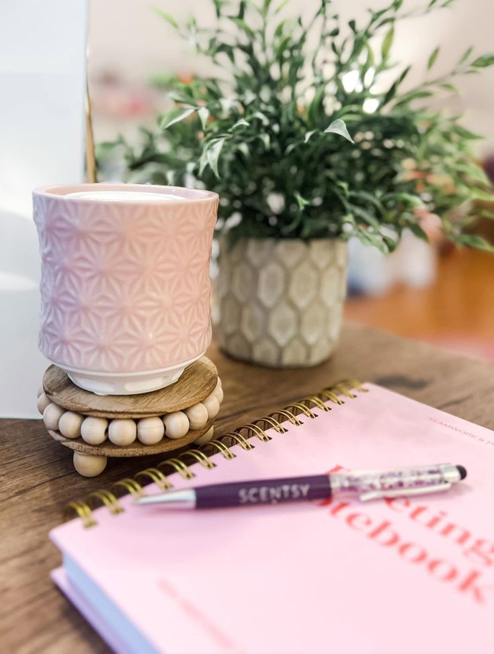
* **the wooden beaded pedestal stand at pixel x=130, y=417 distance from viewpoint:** 423 mm.
* **measured distance the gold spiral binding at pixel x=216, y=446 to the wooden beaded pedestal stand at pixel x=130, y=417:** 48 mm.
* **the ceramic planter at pixel x=281, y=300 camera distance:** 593 mm.
* **lens-to-pen clip at pixel x=403, y=492 distance:** 401 mm.
* **Euclidean distance the pen clip at pixel x=403, y=492 to the purple pen at pixel x=315, y=487:** 42 mm.
* **deeper of the purple pen at pixel x=315, y=487 and the spot at pixel x=68, y=60:** The spot at pixel x=68, y=60.
* **the spot at pixel x=52, y=154 camera range:** 486 mm.
* **the round wooden tray at pixel x=137, y=403 depth (from camera):** 427 mm.
